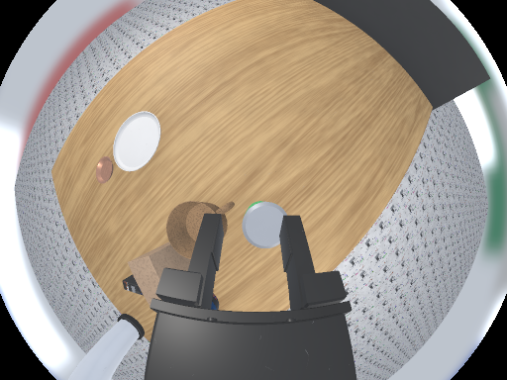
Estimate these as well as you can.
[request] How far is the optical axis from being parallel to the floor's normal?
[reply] around 3°
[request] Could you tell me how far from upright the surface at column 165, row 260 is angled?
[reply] around 0°
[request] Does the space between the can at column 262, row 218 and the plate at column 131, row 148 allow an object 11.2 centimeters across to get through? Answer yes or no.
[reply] yes
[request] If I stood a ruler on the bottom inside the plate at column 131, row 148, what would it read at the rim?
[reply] around 0.9 centimeters
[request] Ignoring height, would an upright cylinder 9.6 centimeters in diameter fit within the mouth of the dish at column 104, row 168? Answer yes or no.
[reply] no
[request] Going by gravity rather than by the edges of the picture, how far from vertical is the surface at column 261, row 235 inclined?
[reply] around 90°
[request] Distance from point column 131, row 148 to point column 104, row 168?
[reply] around 10.3 centimeters
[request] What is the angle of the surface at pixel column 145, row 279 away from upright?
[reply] around 90°
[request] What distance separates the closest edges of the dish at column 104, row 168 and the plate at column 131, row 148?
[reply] around 1.1 centimeters
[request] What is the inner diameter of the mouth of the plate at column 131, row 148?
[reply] around 14.2 centimeters
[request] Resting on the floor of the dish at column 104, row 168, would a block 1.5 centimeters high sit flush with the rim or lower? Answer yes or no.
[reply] no
